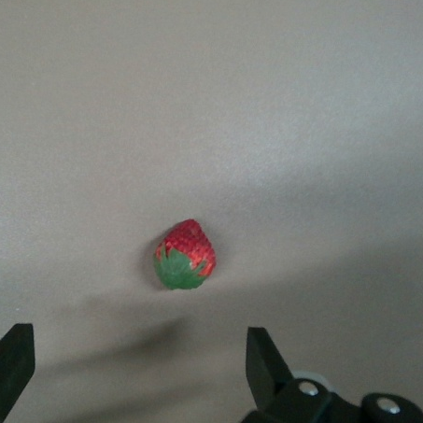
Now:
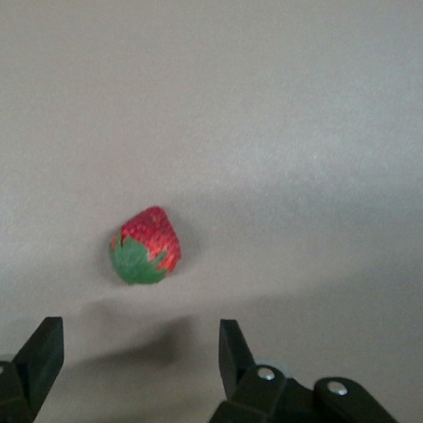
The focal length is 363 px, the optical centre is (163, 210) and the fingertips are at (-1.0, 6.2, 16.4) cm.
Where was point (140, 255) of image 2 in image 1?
[184, 264]
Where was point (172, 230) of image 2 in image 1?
[207, 240]
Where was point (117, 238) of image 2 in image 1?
[161, 249]
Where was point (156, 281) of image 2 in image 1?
[196, 286]
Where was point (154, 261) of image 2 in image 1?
[196, 270]
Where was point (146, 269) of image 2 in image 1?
[189, 276]
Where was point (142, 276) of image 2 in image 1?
[185, 283]
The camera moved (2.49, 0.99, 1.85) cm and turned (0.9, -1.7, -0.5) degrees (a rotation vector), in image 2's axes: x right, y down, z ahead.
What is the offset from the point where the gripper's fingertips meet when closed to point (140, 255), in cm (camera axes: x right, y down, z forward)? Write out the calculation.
Same point in image 1: (184, 264)
Lens distortion: small
With the camera's turn undone = (184, 264) rotated by (-0.9, 1.7, 0.5) degrees = (194, 270)
Parallax in x = 194 - 140 = 54 px
Pixels from centre = 194 - 163 = 31 px
Depth = (focal length * move right - pixels from centre * move ahead) / parallax = (363 * 2.49 - 31 * 1.85) / 54 = (903.87 - 57.35) / 54 = 846.52 / 54 = 15.7 cm
Right of the camera = (x - centre x) * depth / focal length = (140 - 163) * 15.7 / 363 = -1.0 cm
Down from the camera = (y - centre y) * depth / focal length = (255 - 210) * 15.7 / 363 = 1.9 cm
From the fingertips = (right, down, depth) - fingertips = (-1.0, 1.9, 15.7) - (-1.0, 6.2, 16.4) = (0.0, -4.3, -0.7) cm
Would the fingertips close on that exact spot? no
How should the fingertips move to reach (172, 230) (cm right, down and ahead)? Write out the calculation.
Same point in image 1: (207, 240)
Lens distortion: small
With the camera's turn undone = (207, 240) rotated by (-0.9, 1.7, 0.5) degrees = (218, 246)
Parallax in x = 218 - 172 = 46 px
Pixels from centre = 218 - 163 = 55 px
Depth = (focal length * move right - pixels from centre * move ahead) / parallax = (363 * 2.49 - 55 * 1.85) / 46 = (903.87 - 101.75) / 46 = 802.12 / 46 = 17.4 cm
Right of the camera = (x - centre x) * depth / focal length = (172 - 163) * 17.4 / 363 = 0.4 cm
Down from the camera = (y - centre y) * depth / focal length = (230 - 210) * 17.4 / 363 = 1.0 cm
From the fingertips = (right, down, depth) - fingertips = (0.4, 1.0, 17.4) - (-1.0, 6.2, 16.4) = (1.4, -5.2, 1.0) cm
Would the fingertips close on that exact spot? no
